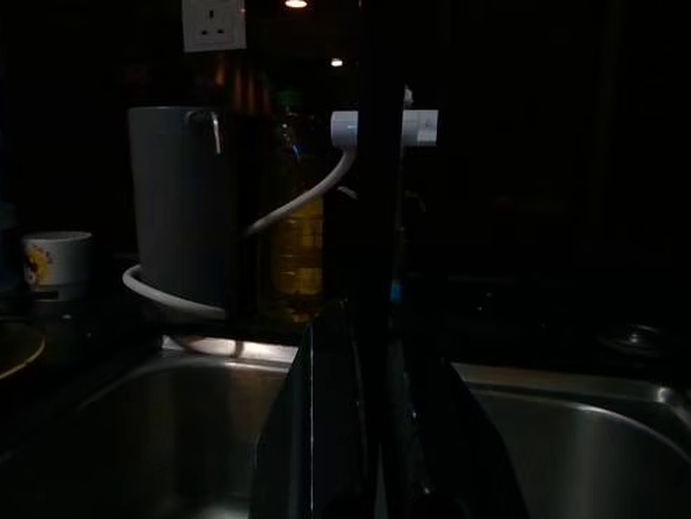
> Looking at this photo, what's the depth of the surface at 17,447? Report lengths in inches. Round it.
Estimated at 16in.
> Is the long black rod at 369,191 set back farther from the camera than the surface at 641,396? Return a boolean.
false
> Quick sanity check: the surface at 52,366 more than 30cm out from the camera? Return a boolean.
true
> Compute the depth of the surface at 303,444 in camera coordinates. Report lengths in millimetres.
About 71mm.
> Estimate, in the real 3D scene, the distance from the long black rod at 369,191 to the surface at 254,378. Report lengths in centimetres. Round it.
It's about 54cm.
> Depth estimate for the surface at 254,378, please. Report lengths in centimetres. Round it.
60cm from the camera.
